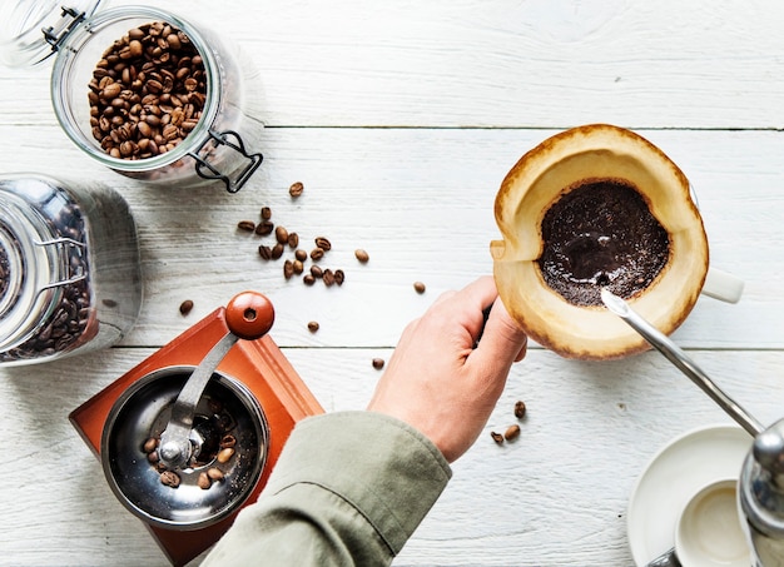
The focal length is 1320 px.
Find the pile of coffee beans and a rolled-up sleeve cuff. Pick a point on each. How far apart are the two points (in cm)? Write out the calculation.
Pile of coffee beans: pixel (147, 91), depth ≈ 92.0 cm
Rolled-up sleeve cuff: pixel (367, 469), depth ≈ 78.8 cm
Offset in the image plane ≈ 29.1 cm
Depth offset = 92.0 − 78.8 = 13.2 cm
Distance = √(offset in the image plane² + depth offset²) = √(29.1² + 13.2²) = 32.0 cm
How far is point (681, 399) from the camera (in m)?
0.973
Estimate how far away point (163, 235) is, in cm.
98.4
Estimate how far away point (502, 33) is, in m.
0.966
